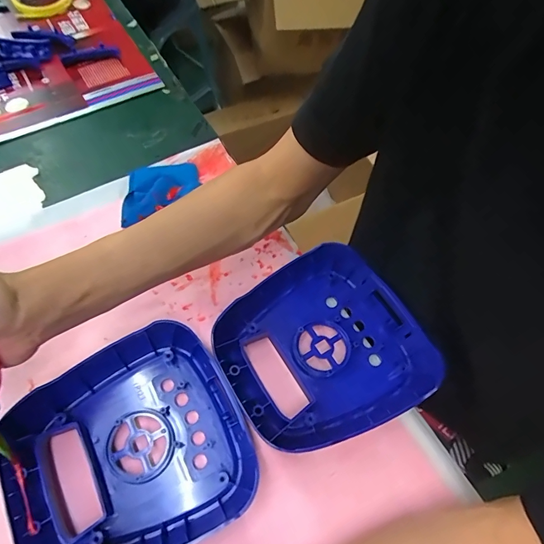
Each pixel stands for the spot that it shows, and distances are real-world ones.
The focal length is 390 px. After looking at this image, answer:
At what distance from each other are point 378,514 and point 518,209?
0.263 m

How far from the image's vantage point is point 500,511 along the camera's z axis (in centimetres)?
27.0

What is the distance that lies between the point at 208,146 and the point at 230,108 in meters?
0.784

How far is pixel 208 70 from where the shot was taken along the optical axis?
136.4 cm

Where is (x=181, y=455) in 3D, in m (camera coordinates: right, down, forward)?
(-0.077, 0.155, 0.321)

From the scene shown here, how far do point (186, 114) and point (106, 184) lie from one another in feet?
0.501

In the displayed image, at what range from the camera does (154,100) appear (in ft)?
1.758

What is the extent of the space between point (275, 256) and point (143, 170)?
191 millimetres

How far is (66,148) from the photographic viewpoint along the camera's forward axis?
0.477m

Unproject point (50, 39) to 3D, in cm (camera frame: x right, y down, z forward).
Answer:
(-32.2, -33.7, 55.1)

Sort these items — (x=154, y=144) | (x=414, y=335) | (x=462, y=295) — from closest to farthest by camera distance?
(x=462, y=295), (x=414, y=335), (x=154, y=144)

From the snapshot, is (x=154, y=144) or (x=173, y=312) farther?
(x=154, y=144)

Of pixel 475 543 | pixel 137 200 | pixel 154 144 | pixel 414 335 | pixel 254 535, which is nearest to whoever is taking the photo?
pixel 475 543

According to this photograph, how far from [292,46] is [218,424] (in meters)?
1.061

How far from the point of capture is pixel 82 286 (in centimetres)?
27.3

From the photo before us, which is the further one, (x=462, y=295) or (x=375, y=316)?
(x=375, y=316)

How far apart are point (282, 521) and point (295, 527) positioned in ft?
0.036

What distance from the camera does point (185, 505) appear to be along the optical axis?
0.304 m

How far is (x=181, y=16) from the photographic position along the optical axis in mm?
1221

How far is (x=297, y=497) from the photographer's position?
32.0 centimetres

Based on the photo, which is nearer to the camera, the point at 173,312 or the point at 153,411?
the point at 153,411

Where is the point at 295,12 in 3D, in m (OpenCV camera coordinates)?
(0.055, -0.610, 0.919)

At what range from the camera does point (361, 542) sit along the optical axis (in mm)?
293
